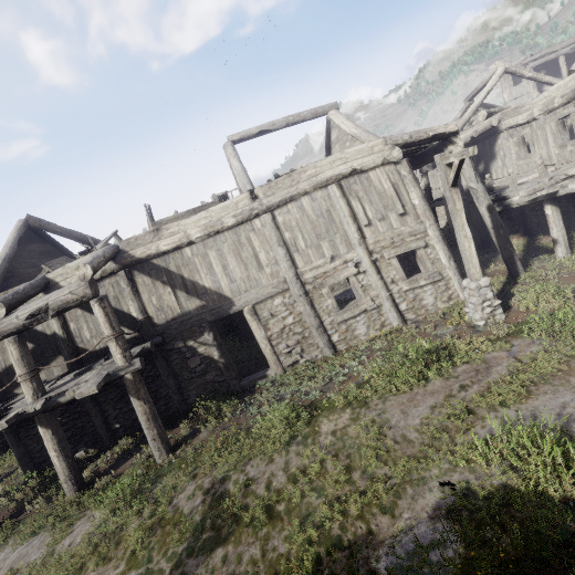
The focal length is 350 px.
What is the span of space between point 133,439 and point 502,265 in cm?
1432

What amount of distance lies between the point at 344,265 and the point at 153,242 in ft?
19.9

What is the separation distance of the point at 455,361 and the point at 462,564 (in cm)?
463

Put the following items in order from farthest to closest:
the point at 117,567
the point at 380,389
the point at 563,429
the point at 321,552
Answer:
the point at 380,389
the point at 117,567
the point at 563,429
the point at 321,552

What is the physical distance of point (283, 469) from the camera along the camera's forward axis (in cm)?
706

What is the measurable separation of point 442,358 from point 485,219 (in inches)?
228

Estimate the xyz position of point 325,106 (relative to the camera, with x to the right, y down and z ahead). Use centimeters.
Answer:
(167, -789, 1516)

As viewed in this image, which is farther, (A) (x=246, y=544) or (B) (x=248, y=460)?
(B) (x=248, y=460)

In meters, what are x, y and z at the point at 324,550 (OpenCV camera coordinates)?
(0.53, 3.72, 5.12)

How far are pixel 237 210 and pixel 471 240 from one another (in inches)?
271

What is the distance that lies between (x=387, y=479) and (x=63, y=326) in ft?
32.9

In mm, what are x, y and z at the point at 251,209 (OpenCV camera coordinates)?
(-1124, -2462, 11061)

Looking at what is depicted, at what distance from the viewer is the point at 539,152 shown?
1451 centimetres

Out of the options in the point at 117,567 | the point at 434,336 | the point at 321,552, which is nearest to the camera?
the point at 321,552

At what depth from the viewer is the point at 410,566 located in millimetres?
4407

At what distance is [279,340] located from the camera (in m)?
11.5

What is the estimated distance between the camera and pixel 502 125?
16.0 meters

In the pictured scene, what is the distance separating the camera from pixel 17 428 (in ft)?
36.3

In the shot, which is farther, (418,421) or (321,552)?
(418,421)

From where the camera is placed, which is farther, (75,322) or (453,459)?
(75,322)

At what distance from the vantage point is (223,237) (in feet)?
36.7

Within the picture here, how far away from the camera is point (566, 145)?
12.9 metres

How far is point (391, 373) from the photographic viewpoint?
875 centimetres
